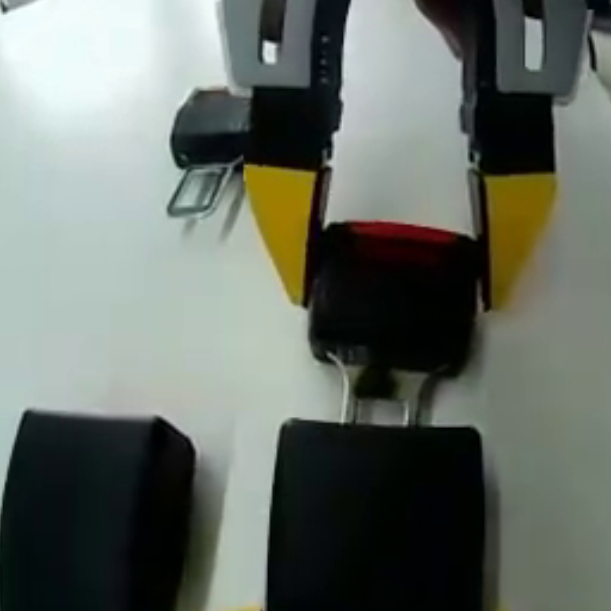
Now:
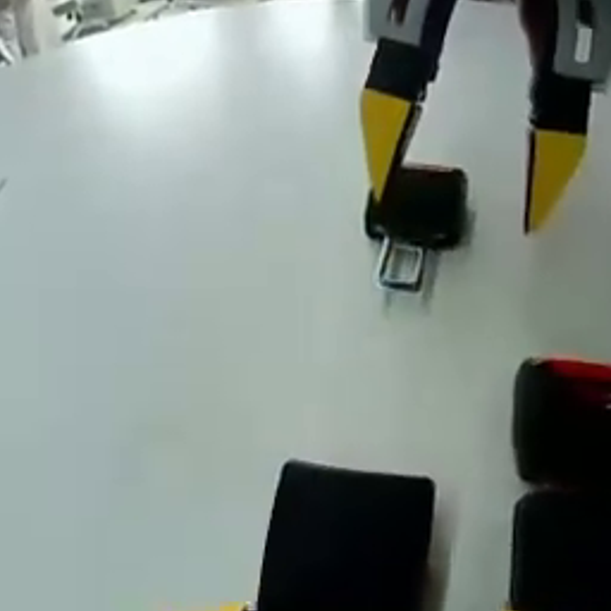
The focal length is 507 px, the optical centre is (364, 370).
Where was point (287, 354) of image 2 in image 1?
[88, 289]
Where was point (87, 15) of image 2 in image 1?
[12, 4]
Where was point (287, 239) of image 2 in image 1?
[110, 175]
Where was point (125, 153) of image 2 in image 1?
out of view
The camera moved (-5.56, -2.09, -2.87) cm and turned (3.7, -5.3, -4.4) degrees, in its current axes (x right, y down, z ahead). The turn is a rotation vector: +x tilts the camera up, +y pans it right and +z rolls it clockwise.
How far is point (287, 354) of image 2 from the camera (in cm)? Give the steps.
In image 1: (88, 289)
Lens distortion: too large to triangulate
Depth ≈ 21.4 cm
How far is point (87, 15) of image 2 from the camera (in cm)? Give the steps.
In image 1: (12, 4)
Lens distortion: too large to triangulate
Depth ≈ 266.5 cm
